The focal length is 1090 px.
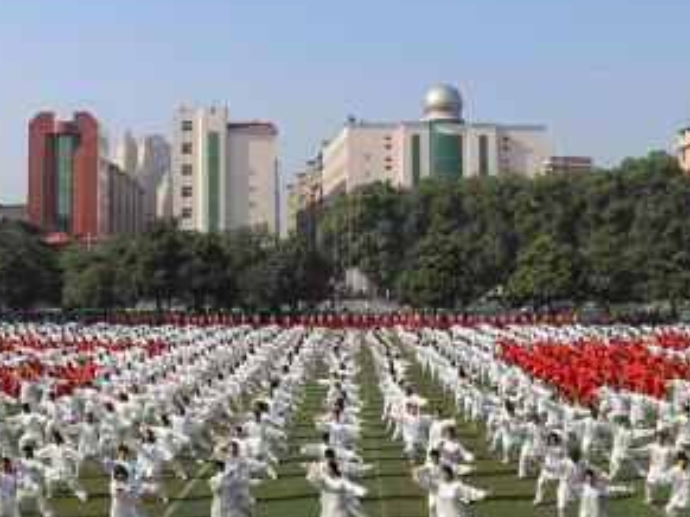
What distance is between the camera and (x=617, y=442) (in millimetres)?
17362

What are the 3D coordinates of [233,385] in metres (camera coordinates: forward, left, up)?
(23.22, 2.39, -2.71)

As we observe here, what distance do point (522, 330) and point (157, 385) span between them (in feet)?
78.7

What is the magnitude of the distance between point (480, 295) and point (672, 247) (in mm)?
12113

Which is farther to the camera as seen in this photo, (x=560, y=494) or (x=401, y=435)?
(x=401, y=435)

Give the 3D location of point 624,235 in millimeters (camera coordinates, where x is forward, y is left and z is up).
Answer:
(71090, -17958, 1468)

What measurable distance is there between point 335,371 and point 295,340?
16.4 m

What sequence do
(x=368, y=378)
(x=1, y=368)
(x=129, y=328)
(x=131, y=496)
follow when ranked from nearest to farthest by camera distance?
(x=131, y=496), (x=1, y=368), (x=368, y=378), (x=129, y=328)

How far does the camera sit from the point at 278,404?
20325mm

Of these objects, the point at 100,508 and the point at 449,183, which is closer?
the point at 100,508

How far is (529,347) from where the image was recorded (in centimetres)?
3347

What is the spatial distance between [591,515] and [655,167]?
204 ft

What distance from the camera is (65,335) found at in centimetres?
4095

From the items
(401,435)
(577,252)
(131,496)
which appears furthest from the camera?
(577,252)

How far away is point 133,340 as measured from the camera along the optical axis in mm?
38191

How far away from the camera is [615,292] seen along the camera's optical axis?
62793mm

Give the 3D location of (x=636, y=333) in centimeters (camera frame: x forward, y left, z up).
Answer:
(4330, -1136, -291)

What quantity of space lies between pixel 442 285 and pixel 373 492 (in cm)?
4525

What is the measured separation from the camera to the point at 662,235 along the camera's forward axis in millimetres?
69641

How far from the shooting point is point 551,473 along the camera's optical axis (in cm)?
1424

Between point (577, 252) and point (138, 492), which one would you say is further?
point (577, 252)

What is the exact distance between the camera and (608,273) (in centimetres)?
6210

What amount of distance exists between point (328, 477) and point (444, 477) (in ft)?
4.51
